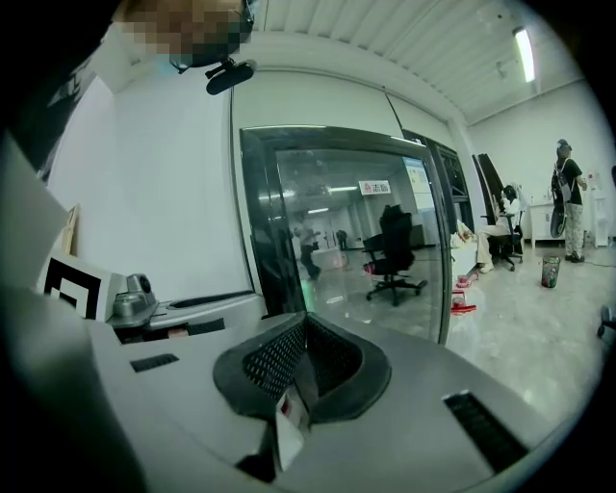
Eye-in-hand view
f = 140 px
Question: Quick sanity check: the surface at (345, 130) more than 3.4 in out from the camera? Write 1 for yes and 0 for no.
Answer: 1

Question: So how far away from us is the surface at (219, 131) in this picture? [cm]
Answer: Approximately 66.4 cm.

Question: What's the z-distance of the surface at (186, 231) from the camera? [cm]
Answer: The surface at (186, 231) sits about 63.4 cm away.

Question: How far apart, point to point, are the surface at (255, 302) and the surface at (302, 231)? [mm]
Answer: 97 mm

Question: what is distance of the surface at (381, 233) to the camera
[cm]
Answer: 21.1 cm, roughly.

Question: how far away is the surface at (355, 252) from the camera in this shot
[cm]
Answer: It's roughly 19.8 cm from the lens.

